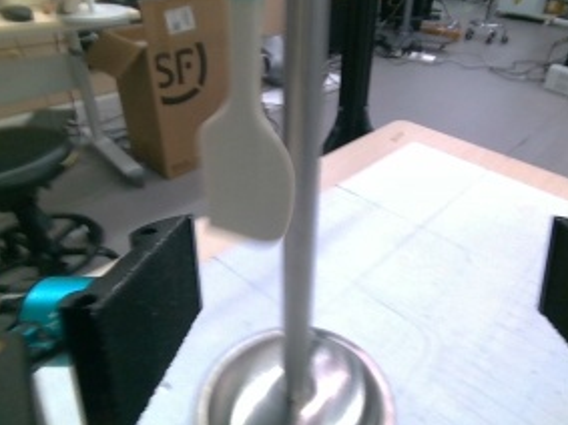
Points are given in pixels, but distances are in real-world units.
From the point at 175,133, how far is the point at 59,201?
49.6 centimetres

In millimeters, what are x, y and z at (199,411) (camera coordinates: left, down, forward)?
(60, 144, 319)

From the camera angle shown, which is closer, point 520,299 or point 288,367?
point 288,367

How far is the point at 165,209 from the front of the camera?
1668 mm

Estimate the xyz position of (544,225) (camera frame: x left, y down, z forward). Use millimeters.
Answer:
(-325, 16, 512)

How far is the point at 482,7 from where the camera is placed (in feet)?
15.251

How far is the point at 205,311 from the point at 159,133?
1.422 m

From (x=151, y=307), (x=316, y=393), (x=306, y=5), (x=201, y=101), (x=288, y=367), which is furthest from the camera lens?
(x=201, y=101)

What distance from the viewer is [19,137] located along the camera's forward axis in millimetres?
1142

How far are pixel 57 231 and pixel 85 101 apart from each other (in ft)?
2.474

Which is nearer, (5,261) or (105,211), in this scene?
(5,261)

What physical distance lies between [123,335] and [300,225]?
0.160m

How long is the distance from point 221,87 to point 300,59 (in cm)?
170.2

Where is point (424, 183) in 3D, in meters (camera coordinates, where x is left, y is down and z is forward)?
(-0.197, -0.041, 0.595)

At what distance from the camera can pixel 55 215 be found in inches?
54.08

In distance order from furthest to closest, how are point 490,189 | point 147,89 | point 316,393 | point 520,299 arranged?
point 147,89
point 490,189
point 520,299
point 316,393

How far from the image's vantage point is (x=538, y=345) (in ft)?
1.197

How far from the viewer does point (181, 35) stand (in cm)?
158.3

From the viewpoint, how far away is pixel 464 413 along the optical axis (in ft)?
1.036

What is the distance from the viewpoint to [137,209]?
1.668 meters

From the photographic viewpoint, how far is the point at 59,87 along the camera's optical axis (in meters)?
1.811

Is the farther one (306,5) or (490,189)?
(490,189)

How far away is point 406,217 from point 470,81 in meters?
2.884
